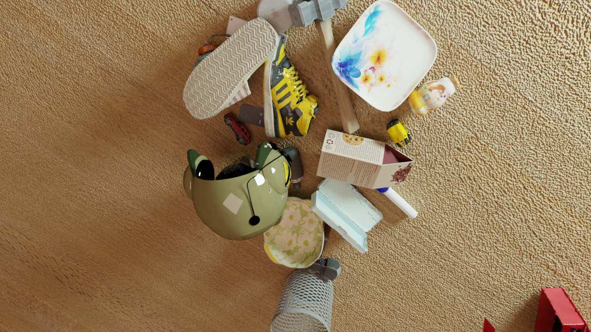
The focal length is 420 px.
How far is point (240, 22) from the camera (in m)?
0.943
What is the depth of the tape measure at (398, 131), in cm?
96.0
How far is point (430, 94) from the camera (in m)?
0.878
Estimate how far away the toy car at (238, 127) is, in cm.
104.7
